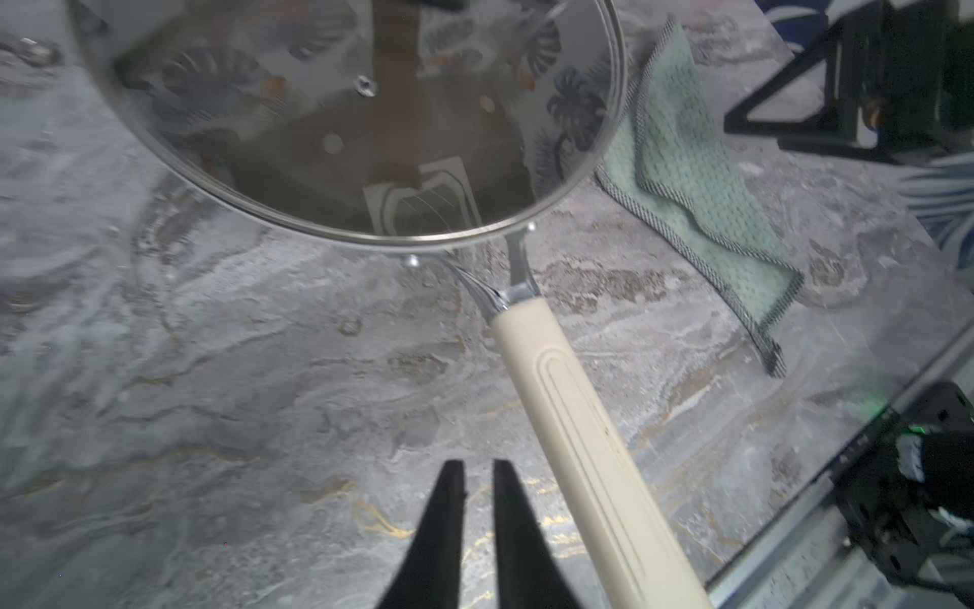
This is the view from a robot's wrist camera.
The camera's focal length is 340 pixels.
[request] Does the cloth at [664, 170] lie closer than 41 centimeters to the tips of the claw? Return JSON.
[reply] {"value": true}
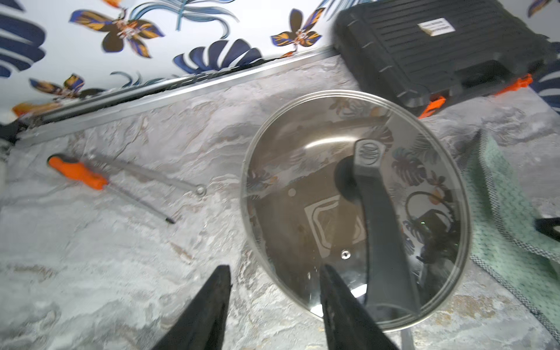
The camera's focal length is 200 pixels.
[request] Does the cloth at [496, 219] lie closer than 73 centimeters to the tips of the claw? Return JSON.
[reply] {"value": true}
